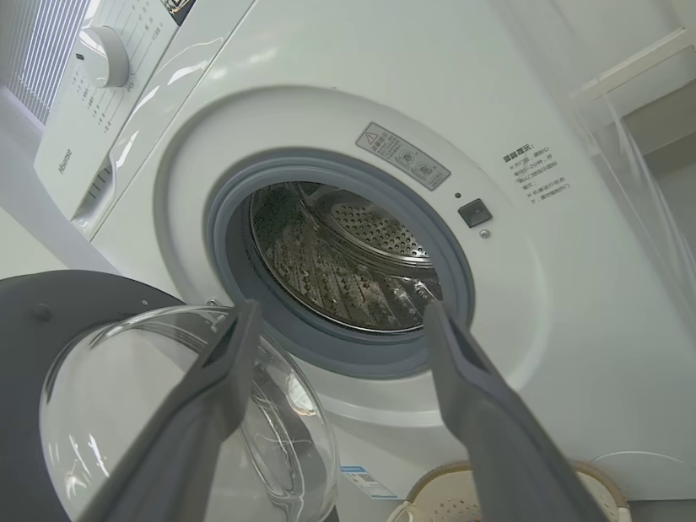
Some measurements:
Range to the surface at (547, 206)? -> Approximately 12.7 in.
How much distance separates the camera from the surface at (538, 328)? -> Roughly 16.0 in from the viewpoint.
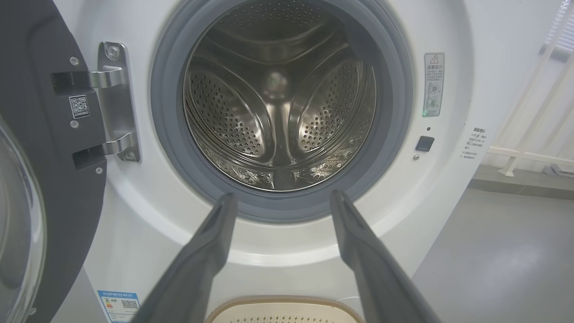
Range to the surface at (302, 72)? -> Approximately 23.6 in.
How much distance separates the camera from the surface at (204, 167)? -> Roughly 13.6 in from the viewpoint.
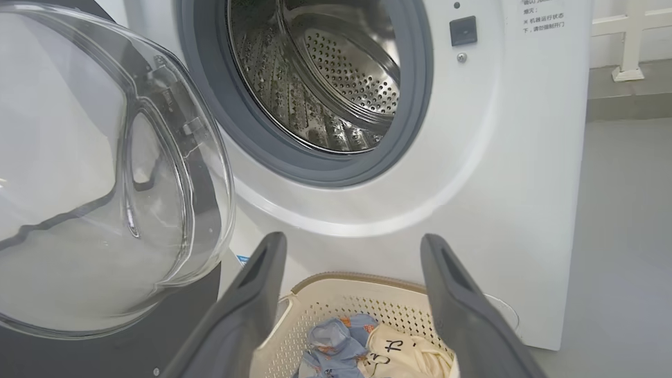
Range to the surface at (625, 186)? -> Approximately 28.0 in.
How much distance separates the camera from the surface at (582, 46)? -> Roughly 10.2 in from the viewpoint.
